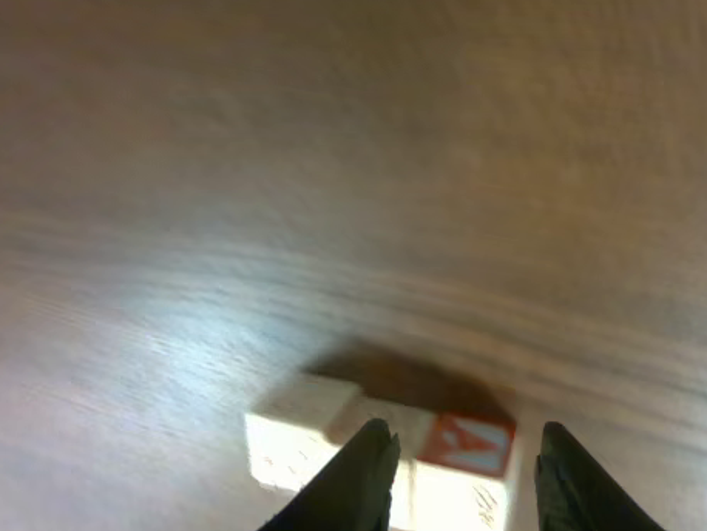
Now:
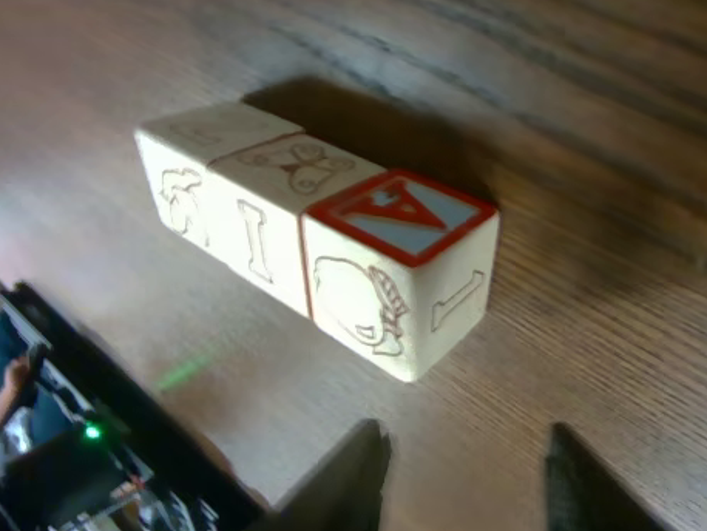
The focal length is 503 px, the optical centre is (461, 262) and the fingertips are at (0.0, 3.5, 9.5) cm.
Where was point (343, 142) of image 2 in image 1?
[392, 393]
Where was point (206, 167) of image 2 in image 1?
[322, 433]
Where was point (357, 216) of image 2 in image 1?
[451, 452]
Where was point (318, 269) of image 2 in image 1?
[431, 497]
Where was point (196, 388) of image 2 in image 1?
out of view
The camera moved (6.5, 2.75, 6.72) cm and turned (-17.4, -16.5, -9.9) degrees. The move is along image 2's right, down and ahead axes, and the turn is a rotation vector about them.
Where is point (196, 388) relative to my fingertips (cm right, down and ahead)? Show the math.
Match in image 1: out of view, so can't triangulate
Depth ≈ 29.5 cm
Right of the camera ≈ -15.7 cm
Down from the camera ≈ 7.5 cm
From the fingertips = (right, down, depth) − fingertips = (-15.7, 7.5, 29.5) − (0.0, 3.5, 9.5) = (-15.7, 4.0, 20.0) cm
Would the fingertips close on that exact spot? no
